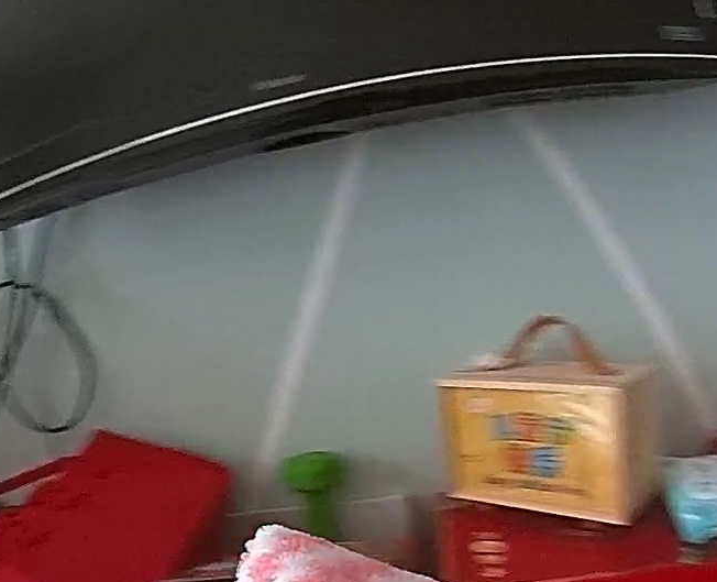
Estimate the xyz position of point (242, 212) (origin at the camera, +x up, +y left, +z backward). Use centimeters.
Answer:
(9.6, 13.3, -79.4)

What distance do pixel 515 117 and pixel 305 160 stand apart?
0.242m

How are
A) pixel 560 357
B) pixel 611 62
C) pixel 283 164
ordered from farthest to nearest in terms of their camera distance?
pixel 283 164 > pixel 560 357 > pixel 611 62

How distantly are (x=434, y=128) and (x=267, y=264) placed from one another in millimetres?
250

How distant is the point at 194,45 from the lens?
0.632m

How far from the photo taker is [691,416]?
738mm

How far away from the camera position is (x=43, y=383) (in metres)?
0.836

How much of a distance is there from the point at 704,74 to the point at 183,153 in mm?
509

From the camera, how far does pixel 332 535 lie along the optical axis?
761mm

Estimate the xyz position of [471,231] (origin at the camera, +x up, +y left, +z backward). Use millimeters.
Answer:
(71, -126, -763)

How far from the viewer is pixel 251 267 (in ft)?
2.614

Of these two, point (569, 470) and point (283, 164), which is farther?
point (283, 164)

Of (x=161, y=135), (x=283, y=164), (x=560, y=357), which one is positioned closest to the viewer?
(x=161, y=135)

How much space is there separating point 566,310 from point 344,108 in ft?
1.101

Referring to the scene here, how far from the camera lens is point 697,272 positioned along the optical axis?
0.729m

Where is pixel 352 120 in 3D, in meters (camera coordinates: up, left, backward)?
(0.166, 0.004, -0.636)

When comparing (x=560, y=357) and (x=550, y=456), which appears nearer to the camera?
(x=550, y=456)

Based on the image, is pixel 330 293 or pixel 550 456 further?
pixel 330 293

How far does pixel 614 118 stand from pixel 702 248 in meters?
0.177

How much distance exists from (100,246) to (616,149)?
0.625 metres

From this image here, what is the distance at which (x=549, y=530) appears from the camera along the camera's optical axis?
60.5 cm

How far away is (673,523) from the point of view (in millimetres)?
576

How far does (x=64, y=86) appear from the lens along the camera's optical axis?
2.146ft
